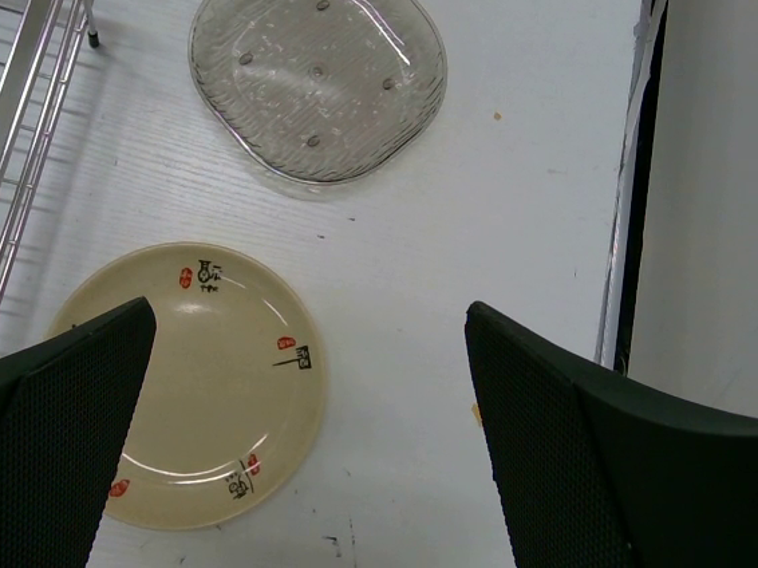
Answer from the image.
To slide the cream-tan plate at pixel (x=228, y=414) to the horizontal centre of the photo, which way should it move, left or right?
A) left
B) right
B
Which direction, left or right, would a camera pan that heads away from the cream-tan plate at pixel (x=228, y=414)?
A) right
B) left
A
